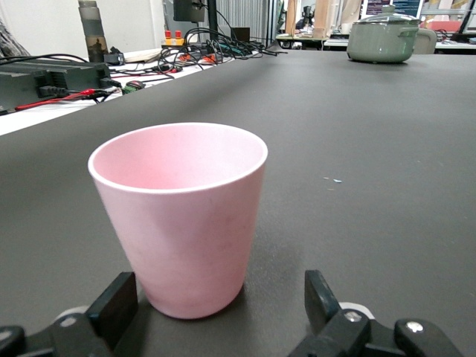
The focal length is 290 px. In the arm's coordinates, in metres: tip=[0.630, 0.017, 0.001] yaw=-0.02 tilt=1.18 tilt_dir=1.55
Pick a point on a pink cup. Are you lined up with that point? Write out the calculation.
Pink cup: at (186, 234)
Going straight down, the gripper lands at: (222, 290)
Error right in the image ≈ -0.009 m
Error up in the image ≈ -0.030 m (measured in the arm's xy plane; from this camera angle, the point appears above the landing spot)
Image right, in the arm's axes = (cos(yaw), sin(yaw)) = (cos(-0.02), sin(-0.02)) = (1.000, -0.020)
Image up, in the arm's axes = (-sin(yaw), cos(yaw)) = (0.020, 1.000)
Move = error right * image right + error up * image up = -0.009 * (1.000, -0.020) + (-0.030) * (0.020, 1.000) = (-0.010, -0.030) m
Goal = tip + move = (0.630, 0.017) + (-0.010, -0.030) = (0.620, -0.013) m
Distance to move = sqrt((-0.010)^2 + (-0.030)^2) = 0.032 m
Lined up (within 0.02 m)? 0.032 >= 0.02, so no
